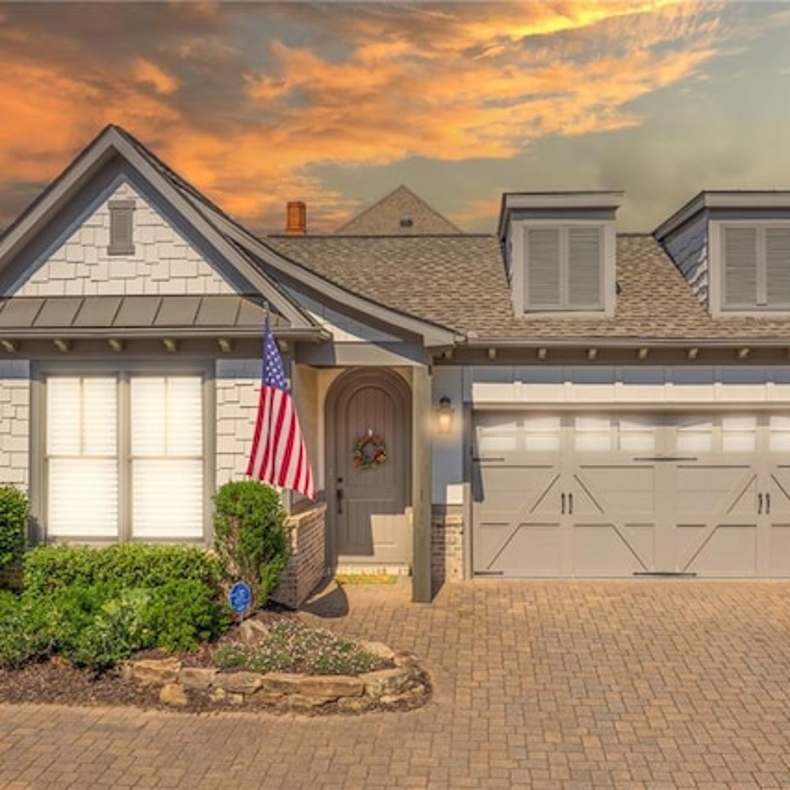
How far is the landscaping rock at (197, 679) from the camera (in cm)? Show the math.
Opposite edges: (179, 676), (215, 679)
Physical size ≈ 35.4 cm
Size in the image = √((215 − 179)² + (679 − 676)²) = 36 px
Focal length ≈ 690 px
Depth = focal length × physical size / size in the image = 690 × 35.4 / 36 = 678.5 cm
